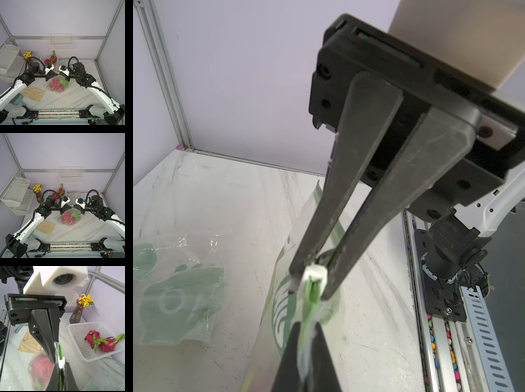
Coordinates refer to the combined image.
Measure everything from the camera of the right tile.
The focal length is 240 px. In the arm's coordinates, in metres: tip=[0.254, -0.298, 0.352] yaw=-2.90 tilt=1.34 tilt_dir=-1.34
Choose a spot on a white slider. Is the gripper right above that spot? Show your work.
White slider: pixel (315, 275)
Where the gripper would land: (309, 335)
Error right in the picture ~ 0.001 m
Error up in the picture ~ 0.013 m
Picture right, in the arm's axes = (cos(yaw), sin(yaw)) = (cos(-2.90), sin(-2.90)) = (-0.971, -0.239)
Picture up, in the arm's axes = (-sin(yaw), cos(yaw)) = (0.239, -0.971)
Move = error right * picture right + error up * picture up = 0.001 * (-0.971, -0.239) + 0.013 * (0.239, -0.971) = (0.002, -0.013) m
Goal = tip + move = (0.254, -0.298) + (0.002, -0.013) = (0.256, -0.311) m
Distance to move = sqrt(0.002**2 + (-0.013)**2) = 0.013 m
Lined up (within 0.02 m)? 0.013 < 0.02, so yes
